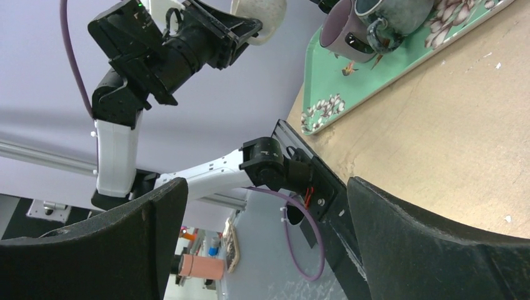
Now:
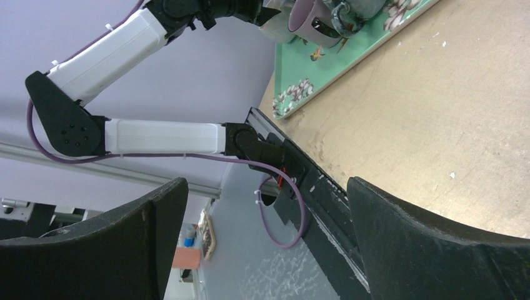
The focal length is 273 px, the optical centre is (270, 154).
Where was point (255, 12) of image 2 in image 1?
moved
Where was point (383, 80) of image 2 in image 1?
[423, 102]
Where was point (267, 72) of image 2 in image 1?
[296, 84]
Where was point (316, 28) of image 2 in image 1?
[350, 44]
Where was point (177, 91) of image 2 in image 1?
[205, 103]
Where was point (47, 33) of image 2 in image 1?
[86, 49]
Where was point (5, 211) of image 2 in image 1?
[46, 212]
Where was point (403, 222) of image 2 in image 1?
on the gripper
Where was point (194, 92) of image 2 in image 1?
[222, 104]
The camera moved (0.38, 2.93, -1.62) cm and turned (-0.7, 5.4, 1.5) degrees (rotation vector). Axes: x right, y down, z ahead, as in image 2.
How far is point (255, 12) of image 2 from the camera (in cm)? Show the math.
In image 1: it moved, so can't triangulate
Depth ≈ 54.1 cm
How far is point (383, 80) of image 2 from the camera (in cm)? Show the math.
In image 1: (423, 102)
Lens distortion: small
Without the rotation = (423, 102) rotated by (0.7, -5.4, -1.5) degrees = (390, 98)
Parallax in y = 98 − 80 = 18 px
Pixels from centre = 98 − 154 = -56 px
Depth = (focal length × move down − pixels from centre × move ahead) / parallax = (273 × 2.93 − (-56) × (-1.62)) / 18 = (799.89 − 90.72) / 18 = 709.17 / 18 = 39.4 cm
